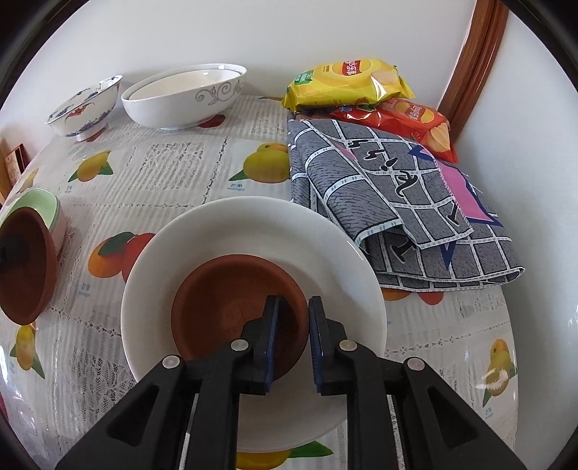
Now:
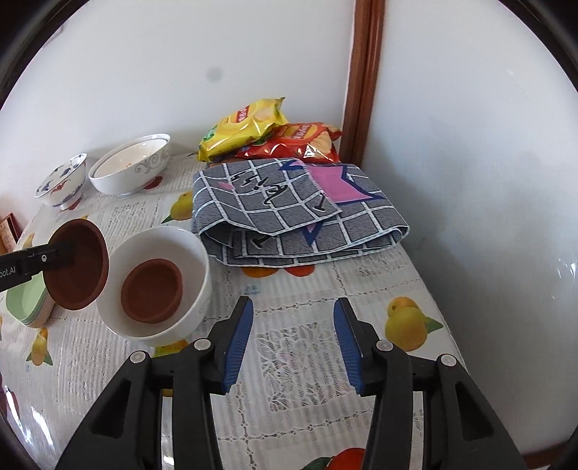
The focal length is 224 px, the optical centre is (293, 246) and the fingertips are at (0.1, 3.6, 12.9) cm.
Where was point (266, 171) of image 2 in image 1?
[394, 150]
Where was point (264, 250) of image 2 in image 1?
[408, 266]
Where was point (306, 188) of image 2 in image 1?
[436, 188]
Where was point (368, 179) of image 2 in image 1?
[483, 195]
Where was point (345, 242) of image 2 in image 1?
[478, 273]
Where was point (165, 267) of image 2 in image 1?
[264, 273]
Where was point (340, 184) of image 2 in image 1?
[465, 194]
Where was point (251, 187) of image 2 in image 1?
[378, 165]
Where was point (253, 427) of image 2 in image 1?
out of view
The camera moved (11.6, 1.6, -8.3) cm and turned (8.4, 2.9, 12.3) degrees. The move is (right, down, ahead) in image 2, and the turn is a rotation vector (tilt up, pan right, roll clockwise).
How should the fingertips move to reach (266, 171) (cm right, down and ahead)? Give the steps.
Match in image 1: (394, 150)
Lens distortion: too large to triangulate
Depth by eye ≈ 30.9 cm
Right of the camera ≈ -3.9 cm
Down from the camera ≈ -10.8 cm
From the fingertips = (right, down, depth) - fingertips = (-3.9, -10.8, 30.9) - (0.1, 3.6, 12.9) = (-4.0, -14.4, 18.0) cm
Would closing now pinch that exact spot? no
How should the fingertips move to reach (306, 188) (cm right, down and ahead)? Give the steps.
Match in image 1: (436, 188)
Lens distortion: too large to triangulate
Depth by eye ≈ 30.5 cm
Right of the camera ≈ 1.8 cm
Down from the camera ≈ -8.1 cm
From the fingertips = (right, down, depth) - fingertips = (1.8, -8.1, 30.5) - (0.1, 3.6, 12.9) = (1.7, -11.7, 17.6) cm
Would closing now pinch that exact spot? no
